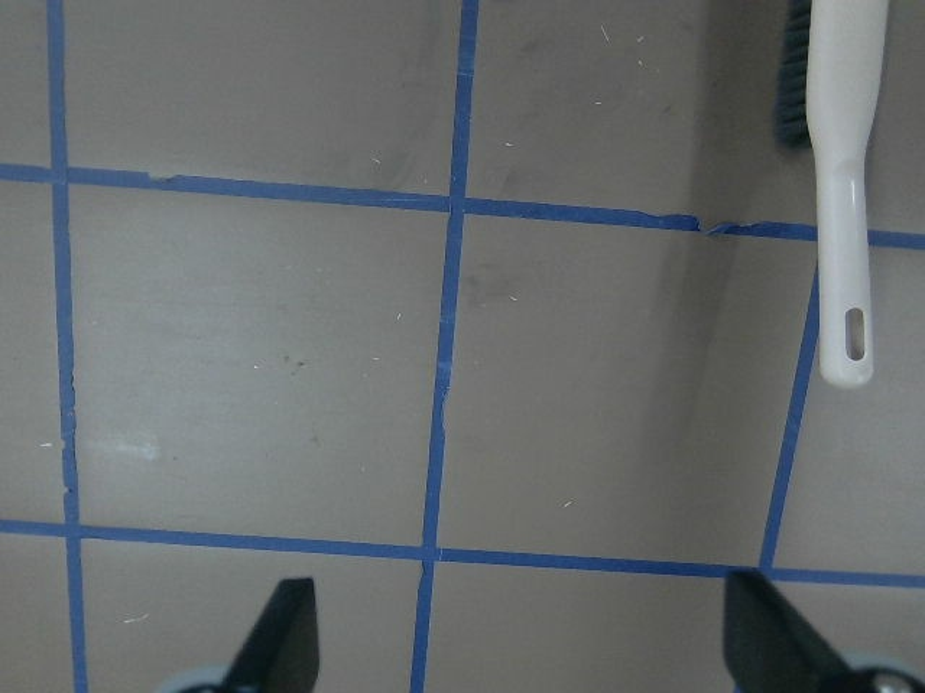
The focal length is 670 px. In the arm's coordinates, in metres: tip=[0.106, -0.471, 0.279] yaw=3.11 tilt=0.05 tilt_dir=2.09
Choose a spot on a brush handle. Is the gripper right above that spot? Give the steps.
Brush handle: pixel (846, 28)
Spot straight below the gripper: (476, 375)
Offset right in the picture ≈ 0.197 m
Offset up in the picture ≈ 0.191 m
Picture right, in the arm's axes = (cos(yaw), sin(yaw)) = (cos(3.11), sin(3.11)) = (-1.000, 0.032)
Picture up, in the arm's axes = (-sin(yaw), cos(yaw)) = (-0.032, -1.000)
Move = offset right × picture right + offset up × picture up = 0.197 × (-1.000, 0.032) + 0.191 × (-0.032, -1.000) = (-0.203, -0.185) m
New position = tip + move = (0.106, -0.471) + (-0.203, -0.185) = (-0.097, -0.656) m
Length of the move = √((-0.203)² + (-0.185)²) = 0.275 m
Lined up (within 0.02 m)? 0.275 ≥ 0.02, so no
